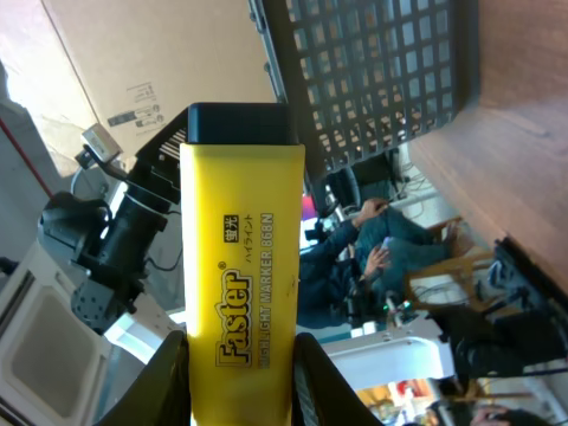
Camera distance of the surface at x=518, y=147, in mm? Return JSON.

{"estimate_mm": 515}

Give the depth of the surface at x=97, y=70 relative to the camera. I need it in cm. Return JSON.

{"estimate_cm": 77.2}

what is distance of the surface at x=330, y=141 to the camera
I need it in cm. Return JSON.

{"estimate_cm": 54.8}

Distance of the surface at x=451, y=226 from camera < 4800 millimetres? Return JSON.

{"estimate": true}

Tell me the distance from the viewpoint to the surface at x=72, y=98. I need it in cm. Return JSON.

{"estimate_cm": 78.9}

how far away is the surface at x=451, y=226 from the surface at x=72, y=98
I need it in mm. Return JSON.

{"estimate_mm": 1990}

